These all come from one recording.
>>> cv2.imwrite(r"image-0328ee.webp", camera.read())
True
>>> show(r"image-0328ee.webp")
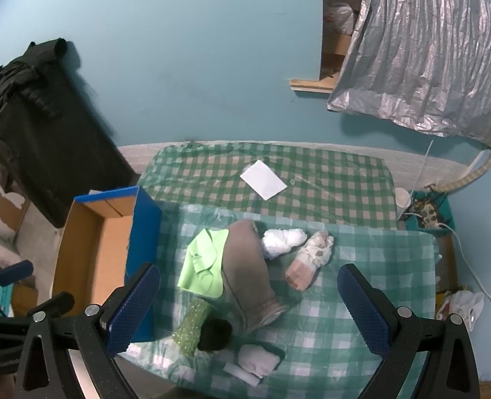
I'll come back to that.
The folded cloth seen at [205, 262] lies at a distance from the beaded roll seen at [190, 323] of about 4.9 in.
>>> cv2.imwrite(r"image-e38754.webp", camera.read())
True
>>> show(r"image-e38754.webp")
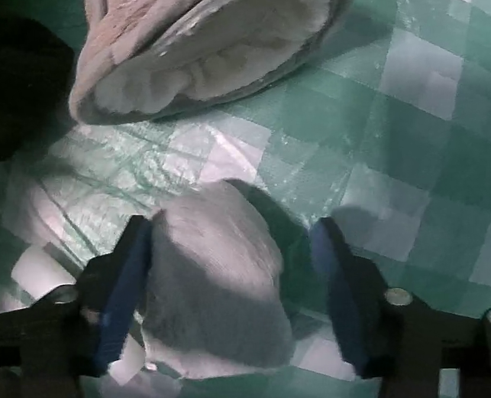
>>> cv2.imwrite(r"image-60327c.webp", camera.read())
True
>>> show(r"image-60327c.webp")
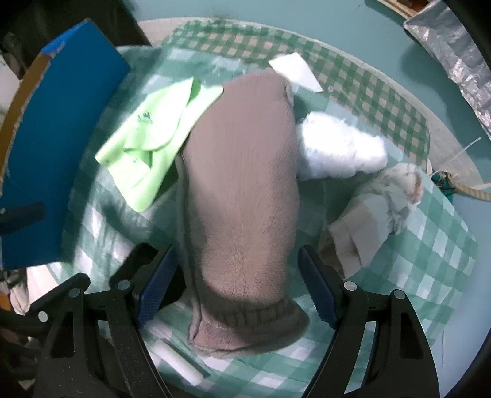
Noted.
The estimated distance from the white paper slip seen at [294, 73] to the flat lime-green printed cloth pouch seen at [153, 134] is 22.0 in.
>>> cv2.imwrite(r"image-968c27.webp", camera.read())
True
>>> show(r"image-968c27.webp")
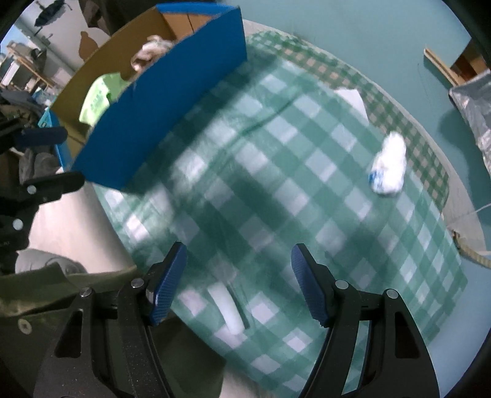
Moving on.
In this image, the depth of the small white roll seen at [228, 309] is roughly 7.6 in.
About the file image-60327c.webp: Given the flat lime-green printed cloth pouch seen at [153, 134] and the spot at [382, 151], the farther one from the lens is the flat lime-green printed cloth pouch seen at [153, 134].
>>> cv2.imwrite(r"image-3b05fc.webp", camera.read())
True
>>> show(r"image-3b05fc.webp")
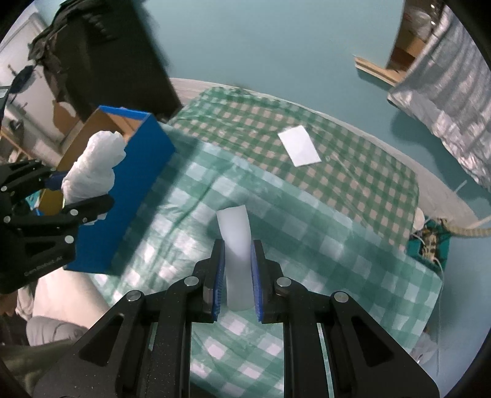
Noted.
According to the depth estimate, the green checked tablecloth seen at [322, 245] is 10.7 in from the camera.
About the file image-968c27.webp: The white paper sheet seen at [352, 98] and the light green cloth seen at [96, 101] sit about 31.6 in from each other.
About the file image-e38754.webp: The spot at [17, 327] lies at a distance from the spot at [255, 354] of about 3.0 in.
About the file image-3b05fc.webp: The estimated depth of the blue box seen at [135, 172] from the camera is 11.6 in.
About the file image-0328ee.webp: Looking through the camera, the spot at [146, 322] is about 13.5 in away.
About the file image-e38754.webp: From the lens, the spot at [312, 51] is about 4.8 in away.
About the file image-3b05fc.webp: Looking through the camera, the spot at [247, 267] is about 4.4 in away.
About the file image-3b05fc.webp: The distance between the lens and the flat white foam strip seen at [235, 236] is 4.6 in.
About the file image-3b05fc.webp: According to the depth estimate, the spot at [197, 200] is 12.9 in from the camera.
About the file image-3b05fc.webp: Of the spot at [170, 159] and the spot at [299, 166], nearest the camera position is the spot at [170, 159].
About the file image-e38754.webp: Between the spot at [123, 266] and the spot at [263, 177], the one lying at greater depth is the spot at [263, 177].
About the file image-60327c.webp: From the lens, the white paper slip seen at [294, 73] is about 19.7 in away.
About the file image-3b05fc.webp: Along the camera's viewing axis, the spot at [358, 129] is 25.8 in out.
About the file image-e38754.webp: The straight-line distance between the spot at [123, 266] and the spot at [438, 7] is 6.3 in.
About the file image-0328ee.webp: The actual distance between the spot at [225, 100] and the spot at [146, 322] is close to 31.6 in.
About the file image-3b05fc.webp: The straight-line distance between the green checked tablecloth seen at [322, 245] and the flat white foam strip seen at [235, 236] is 8.3 in.
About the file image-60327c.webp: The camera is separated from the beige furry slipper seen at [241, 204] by 3.9 in.
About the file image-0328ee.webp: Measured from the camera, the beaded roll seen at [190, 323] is 13.0 in away.
